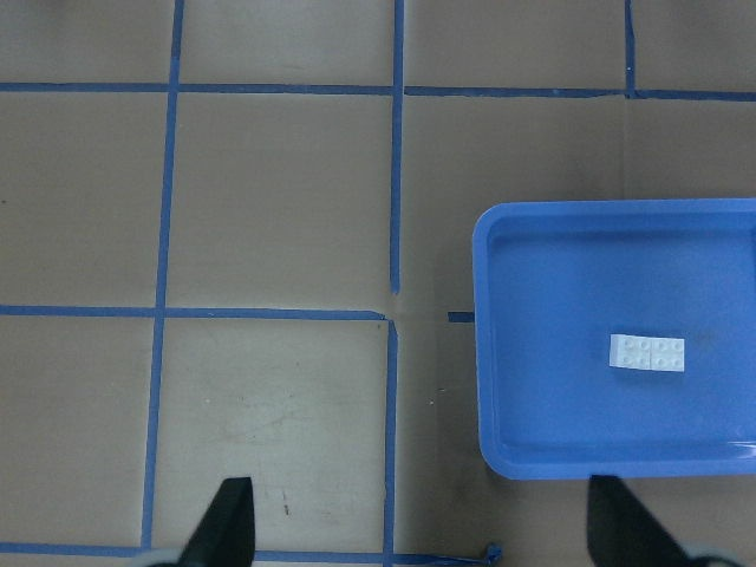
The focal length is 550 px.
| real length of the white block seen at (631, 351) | 2.7 in |
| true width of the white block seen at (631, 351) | 1.2 in |
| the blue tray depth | 22.0 in |
